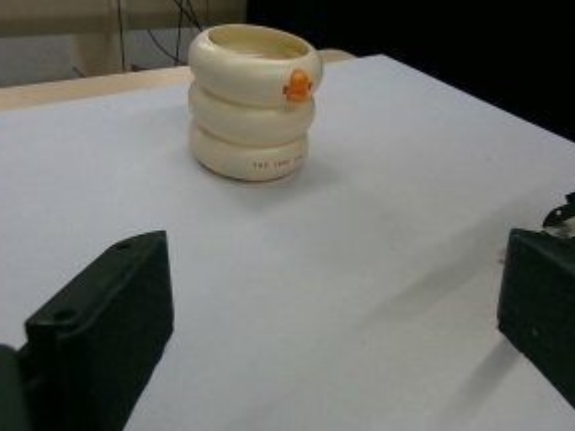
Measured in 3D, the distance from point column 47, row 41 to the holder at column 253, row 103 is 238.3 cm.
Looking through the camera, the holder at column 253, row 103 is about 31.2 cm away.
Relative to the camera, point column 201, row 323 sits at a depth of 24.2 cm.
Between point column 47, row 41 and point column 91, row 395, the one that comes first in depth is point column 91, row 395.
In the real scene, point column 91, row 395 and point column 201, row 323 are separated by 18.0 cm, point to point.
